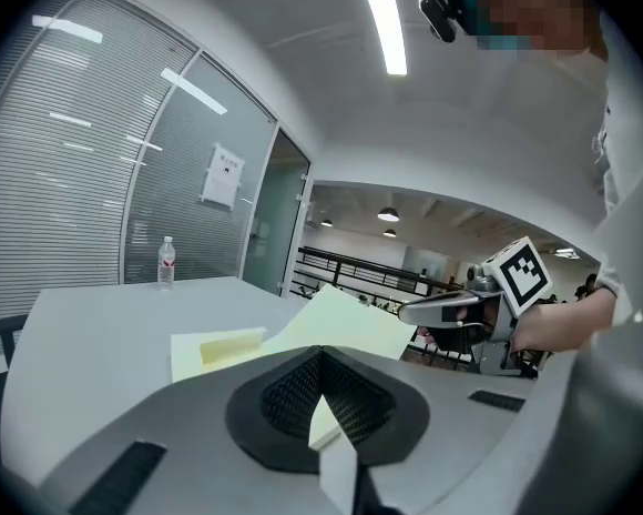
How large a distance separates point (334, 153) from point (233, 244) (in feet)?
6.674

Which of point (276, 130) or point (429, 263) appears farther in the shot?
point (429, 263)

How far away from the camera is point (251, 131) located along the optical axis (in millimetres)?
1308

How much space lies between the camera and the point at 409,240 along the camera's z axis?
206.42 inches

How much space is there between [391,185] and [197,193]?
216.9 cm

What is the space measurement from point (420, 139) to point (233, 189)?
2480mm

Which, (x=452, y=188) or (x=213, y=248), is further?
(x=452, y=188)

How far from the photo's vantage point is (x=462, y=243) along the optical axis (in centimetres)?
468.2

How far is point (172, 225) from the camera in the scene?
946mm

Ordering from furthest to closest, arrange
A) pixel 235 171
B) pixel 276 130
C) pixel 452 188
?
pixel 452 188, pixel 276 130, pixel 235 171

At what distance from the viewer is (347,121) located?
2.316 meters

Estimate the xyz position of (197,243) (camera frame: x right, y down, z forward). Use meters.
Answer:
(-0.995, -0.120, 1.167)

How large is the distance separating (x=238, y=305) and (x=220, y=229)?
0.998 metres

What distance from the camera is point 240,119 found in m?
1.162

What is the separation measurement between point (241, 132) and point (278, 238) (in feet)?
4.517

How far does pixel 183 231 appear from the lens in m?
1.036

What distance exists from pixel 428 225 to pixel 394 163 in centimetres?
394.9

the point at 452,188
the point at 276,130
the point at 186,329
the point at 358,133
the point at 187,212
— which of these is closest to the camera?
the point at 186,329

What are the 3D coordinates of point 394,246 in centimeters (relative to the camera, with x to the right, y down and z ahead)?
(246.3, -37.1, 540.6)

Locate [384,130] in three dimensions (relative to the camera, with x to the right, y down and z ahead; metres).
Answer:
(0.935, -1.915, 2.095)

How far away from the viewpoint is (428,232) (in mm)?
5022

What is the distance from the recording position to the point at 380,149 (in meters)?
2.114

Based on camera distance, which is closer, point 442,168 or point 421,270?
point 442,168
